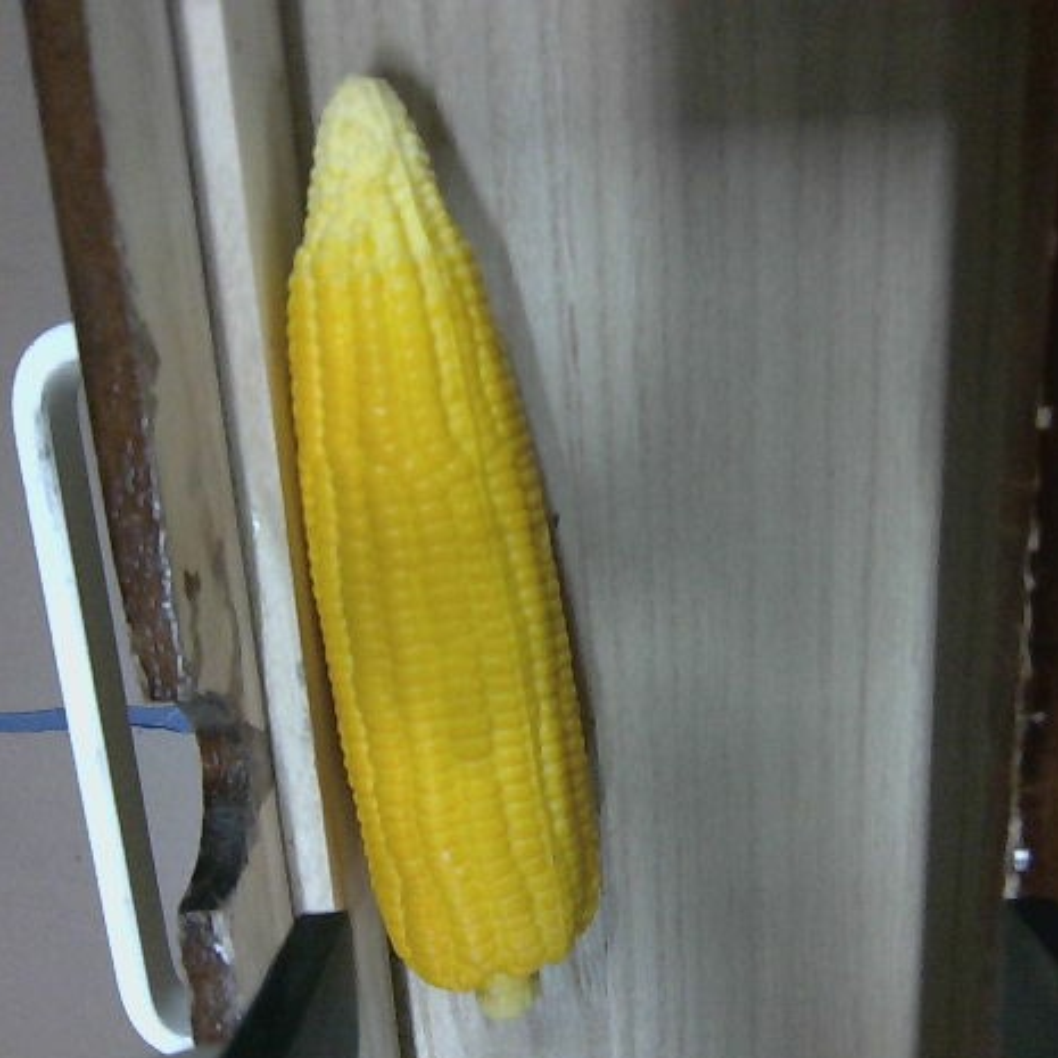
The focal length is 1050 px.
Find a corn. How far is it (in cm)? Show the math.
Location: (435, 585)
Opposite edges: (312, 568), (547, 526)
Size in pixels = √((547 - 312)² + (568 - 526)²) = 239 px
Actual size ≈ 4.1 cm
Depth = focal length · actual size / size in pixels = 1050 · 4.1 / 239 = 18.0 cm
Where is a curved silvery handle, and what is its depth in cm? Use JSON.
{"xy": [46, 385], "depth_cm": 20.7}
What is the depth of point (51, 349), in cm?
20.6
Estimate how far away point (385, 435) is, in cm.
16.7
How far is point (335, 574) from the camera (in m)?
0.175
